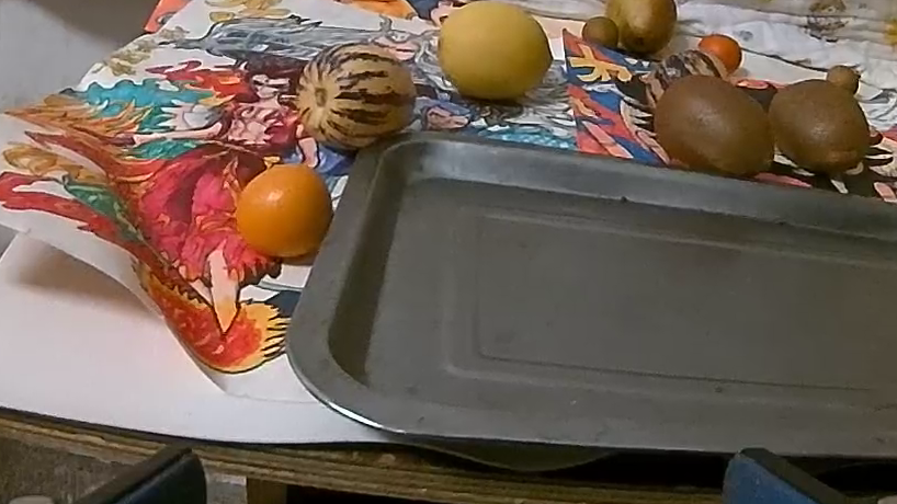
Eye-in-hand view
In this picture, the tray seen at (490, 290) is positioned, with respect to the kiwi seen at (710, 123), to the left.
From the camera's view, relative to the striped round fruit seen at (356, 92), the kiwi is on the right.
Vertical direction of the kiwi from the tray seen at (490, 290) in the frame: up
